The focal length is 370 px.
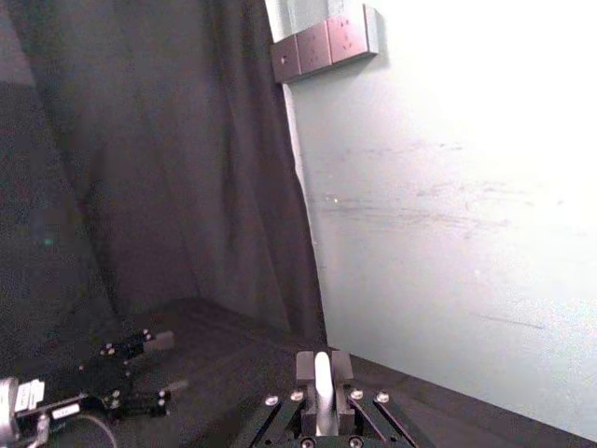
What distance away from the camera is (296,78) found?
33.26 inches

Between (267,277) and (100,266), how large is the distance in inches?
15.35

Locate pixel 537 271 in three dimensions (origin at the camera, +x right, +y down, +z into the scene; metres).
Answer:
(0.411, 0.080, 0.624)

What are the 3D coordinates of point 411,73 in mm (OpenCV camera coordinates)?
(214, -284, 685)

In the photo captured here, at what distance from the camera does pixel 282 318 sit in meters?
0.980

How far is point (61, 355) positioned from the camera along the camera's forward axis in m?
0.693

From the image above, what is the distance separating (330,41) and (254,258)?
0.529m

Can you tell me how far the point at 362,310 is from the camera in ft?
3.006

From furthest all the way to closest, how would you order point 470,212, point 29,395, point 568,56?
point 470,212, point 568,56, point 29,395

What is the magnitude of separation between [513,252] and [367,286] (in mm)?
336

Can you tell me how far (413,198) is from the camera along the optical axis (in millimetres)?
746

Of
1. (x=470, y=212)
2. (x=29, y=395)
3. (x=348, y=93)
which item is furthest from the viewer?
(x=348, y=93)

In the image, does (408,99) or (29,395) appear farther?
(408,99)

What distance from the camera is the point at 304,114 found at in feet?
2.898

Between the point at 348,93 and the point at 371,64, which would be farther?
the point at 348,93

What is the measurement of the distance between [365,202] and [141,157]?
49.8 centimetres

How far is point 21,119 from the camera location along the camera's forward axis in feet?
2.139

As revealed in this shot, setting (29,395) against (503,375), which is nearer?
(29,395)

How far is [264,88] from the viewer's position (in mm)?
867

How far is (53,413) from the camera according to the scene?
1.113 ft

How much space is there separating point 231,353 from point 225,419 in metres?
0.150

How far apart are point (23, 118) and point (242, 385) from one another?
60.5 cm

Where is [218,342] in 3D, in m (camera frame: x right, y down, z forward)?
(-0.141, 0.210, 0.655)
